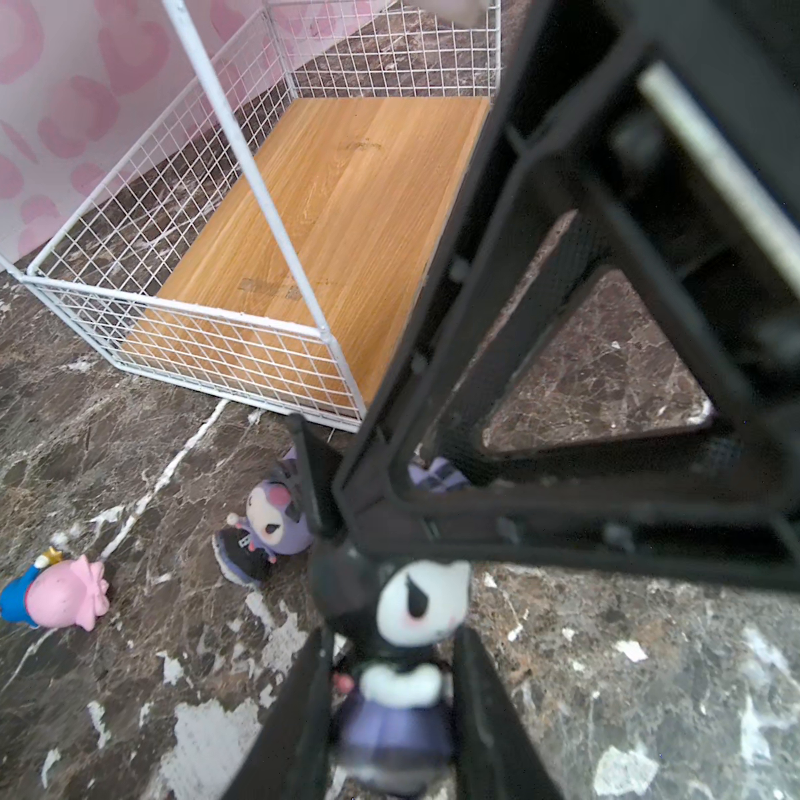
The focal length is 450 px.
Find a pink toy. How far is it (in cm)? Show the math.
Position in the image: (59, 595)
Edge pixels: (1, 594), (107, 594)
Size in pixels = 107 − 1 = 106 px
True size ≈ 5.1 cm
Distance = focal length × true size / size in pixels = 450 × 5.1 / 106 = 21.7 cm
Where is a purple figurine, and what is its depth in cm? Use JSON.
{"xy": [269, 527], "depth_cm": 20.3}
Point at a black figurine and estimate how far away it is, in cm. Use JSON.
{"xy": [417, 602], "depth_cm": 7.4}
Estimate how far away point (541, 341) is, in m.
0.100
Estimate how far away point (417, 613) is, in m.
0.075
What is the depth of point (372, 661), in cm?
7.7
